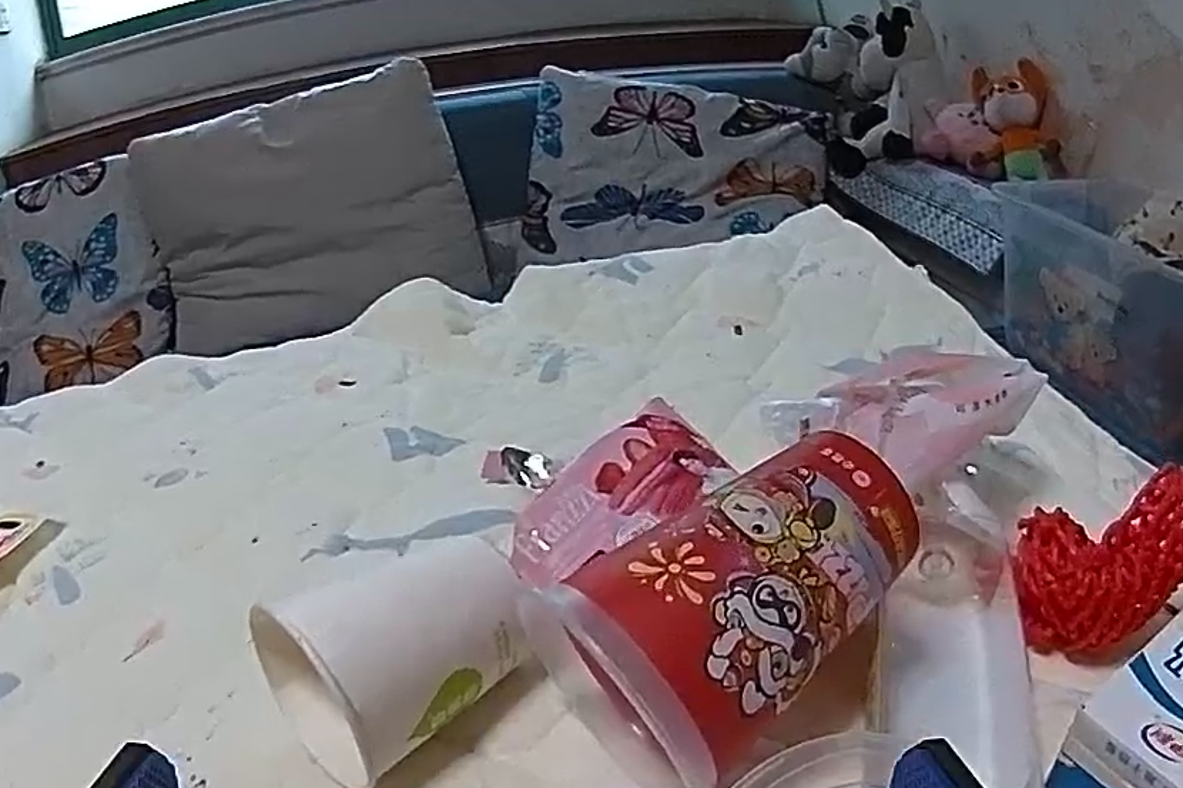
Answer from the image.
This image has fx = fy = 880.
Operator: Planning a pinch grasp on the white paper cup at [374, 656]: how wide is it? Roughly is fine.
Robot: approximately 6 centimetres
Operator: What depth does the camera see the red printed cup at [683, 637] at? Roughly is fine.
Robot: approximately 23 centimetres
